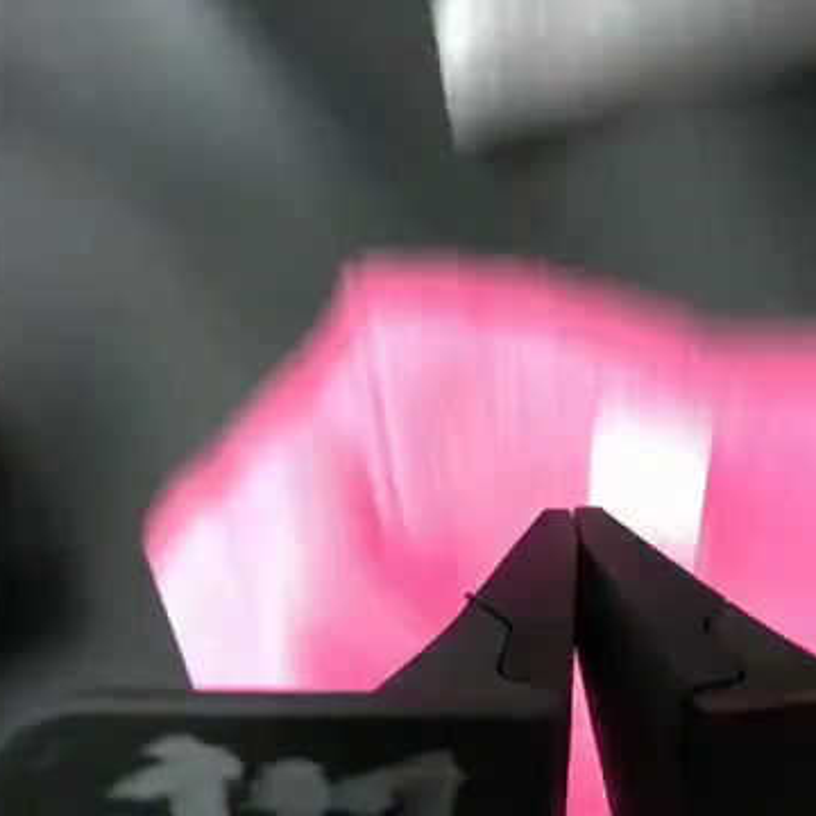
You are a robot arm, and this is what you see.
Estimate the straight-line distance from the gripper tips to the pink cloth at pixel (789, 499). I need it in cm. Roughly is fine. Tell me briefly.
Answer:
I'd put it at 5 cm.
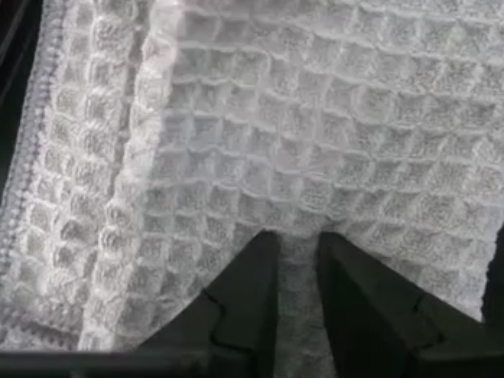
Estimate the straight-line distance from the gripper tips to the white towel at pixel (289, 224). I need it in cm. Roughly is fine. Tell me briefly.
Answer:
I'd put it at 1 cm.
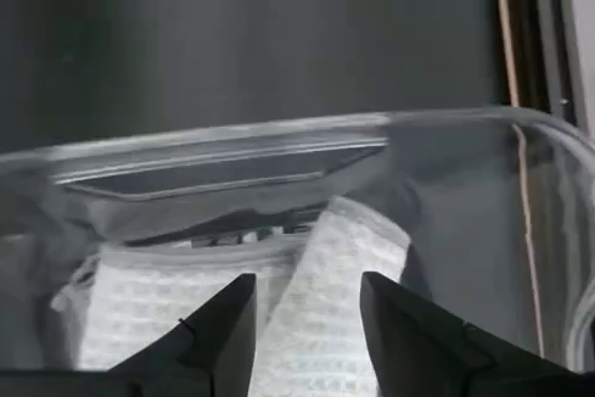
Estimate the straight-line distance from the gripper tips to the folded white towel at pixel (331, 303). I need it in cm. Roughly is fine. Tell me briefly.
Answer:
I'd put it at 3 cm.
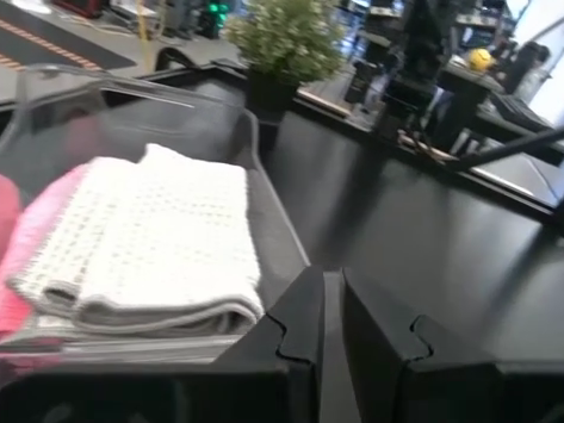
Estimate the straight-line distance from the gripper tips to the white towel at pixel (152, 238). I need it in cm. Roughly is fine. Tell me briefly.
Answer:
I'd put it at 15 cm.
